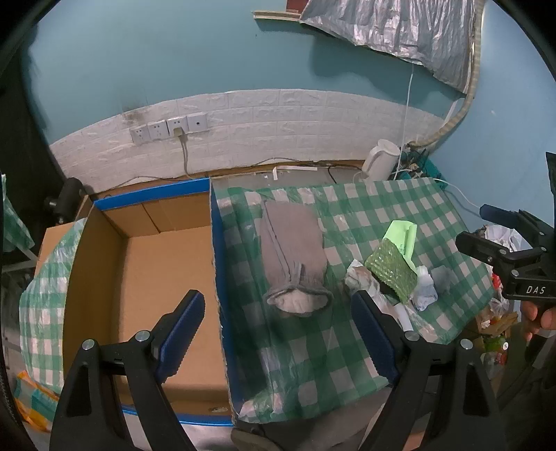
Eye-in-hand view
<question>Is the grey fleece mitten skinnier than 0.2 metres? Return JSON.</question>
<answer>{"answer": true}</answer>
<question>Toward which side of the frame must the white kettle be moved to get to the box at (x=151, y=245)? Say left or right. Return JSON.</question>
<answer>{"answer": "left"}</answer>
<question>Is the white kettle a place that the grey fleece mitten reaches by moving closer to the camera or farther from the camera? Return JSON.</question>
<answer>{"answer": "farther"}</answer>
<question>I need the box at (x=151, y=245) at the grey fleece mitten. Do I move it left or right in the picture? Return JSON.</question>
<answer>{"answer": "right"}</answer>
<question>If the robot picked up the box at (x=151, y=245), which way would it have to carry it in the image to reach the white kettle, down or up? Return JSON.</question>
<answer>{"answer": "up"}</answer>
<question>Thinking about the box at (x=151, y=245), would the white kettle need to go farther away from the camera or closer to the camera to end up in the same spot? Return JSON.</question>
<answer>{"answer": "closer"}</answer>
